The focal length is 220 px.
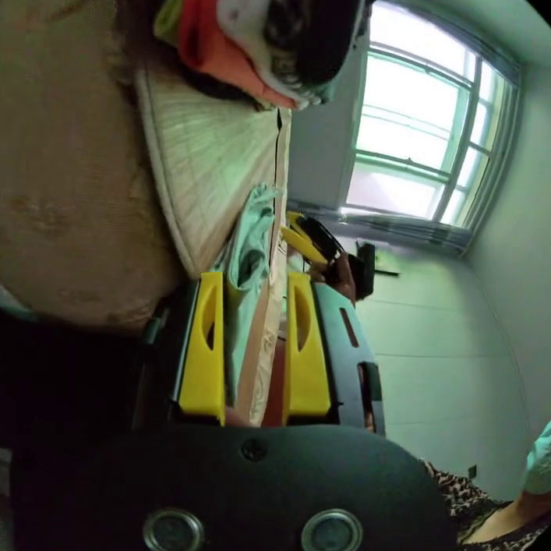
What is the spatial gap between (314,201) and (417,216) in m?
1.726

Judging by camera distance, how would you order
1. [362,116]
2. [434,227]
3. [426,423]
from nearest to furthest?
[426,423], [362,116], [434,227]

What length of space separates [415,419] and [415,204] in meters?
3.003

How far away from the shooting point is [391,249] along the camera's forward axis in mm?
3216

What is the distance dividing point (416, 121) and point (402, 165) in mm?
711

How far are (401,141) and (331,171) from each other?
3.876 feet

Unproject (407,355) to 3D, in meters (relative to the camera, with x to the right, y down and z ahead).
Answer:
(1.429, 0.837, 2.030)

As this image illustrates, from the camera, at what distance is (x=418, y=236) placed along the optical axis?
10.317 feet

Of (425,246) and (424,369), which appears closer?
(424,369)

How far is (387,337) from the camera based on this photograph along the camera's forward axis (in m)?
2.192

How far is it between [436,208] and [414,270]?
3.660ft

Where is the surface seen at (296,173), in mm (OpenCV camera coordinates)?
(309, -1410, 2864)

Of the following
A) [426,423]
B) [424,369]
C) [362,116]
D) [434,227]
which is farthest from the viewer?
[434,227]

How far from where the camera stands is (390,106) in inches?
88.66

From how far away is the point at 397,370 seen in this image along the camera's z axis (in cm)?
192.2

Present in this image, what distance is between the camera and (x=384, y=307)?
8.118ft

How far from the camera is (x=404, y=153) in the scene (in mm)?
2622

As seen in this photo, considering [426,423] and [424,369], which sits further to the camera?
[424,369]

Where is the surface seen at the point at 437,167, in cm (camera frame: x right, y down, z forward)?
(250.2, -163.1, 261.2)

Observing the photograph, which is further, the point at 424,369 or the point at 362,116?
the point at 362,116

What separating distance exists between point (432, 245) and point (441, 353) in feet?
6.382

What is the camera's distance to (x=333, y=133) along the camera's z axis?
246.1cm

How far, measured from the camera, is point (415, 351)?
205.6 centimetres
